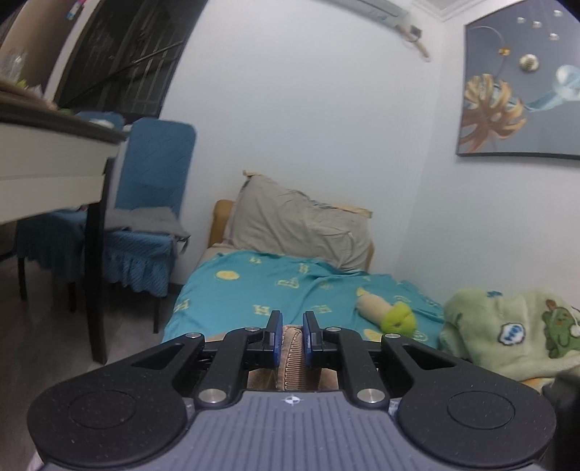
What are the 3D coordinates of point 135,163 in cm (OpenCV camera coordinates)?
(-77.5, -44.2, 112.3)

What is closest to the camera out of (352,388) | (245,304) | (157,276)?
(352,388)

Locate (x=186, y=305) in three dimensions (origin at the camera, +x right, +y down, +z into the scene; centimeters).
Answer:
(-24.7, 12.2, 58.9)

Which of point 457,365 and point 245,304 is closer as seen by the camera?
point 457,365

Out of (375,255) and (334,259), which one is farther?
(375,255)

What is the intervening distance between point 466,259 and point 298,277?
0.797 meters

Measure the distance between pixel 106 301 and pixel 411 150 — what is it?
185.5cm

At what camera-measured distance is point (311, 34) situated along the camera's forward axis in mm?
1154

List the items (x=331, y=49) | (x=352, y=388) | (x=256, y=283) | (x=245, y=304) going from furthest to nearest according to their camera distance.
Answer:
(x=331, y=49)
(x=256, y=283)
(x=245, y=304)
(x=352, y=388)

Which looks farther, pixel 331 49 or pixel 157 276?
pixel 331 49

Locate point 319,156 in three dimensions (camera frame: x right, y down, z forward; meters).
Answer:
(0.138, -0.499, 1.336)

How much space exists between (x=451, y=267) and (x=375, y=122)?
2.891 feet

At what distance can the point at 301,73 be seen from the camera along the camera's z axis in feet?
3.970

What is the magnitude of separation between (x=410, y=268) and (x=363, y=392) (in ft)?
5.080

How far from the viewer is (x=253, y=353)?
97mm

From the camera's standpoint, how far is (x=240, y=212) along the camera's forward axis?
1.156m

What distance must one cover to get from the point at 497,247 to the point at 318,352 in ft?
3.820

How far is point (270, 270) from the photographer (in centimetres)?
94.3

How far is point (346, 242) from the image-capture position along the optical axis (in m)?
1.242

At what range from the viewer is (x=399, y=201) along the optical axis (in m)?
1.480

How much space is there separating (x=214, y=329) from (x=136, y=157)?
3.516ft

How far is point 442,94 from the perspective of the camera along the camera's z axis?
4.228 ft

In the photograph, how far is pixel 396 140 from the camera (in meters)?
1.387
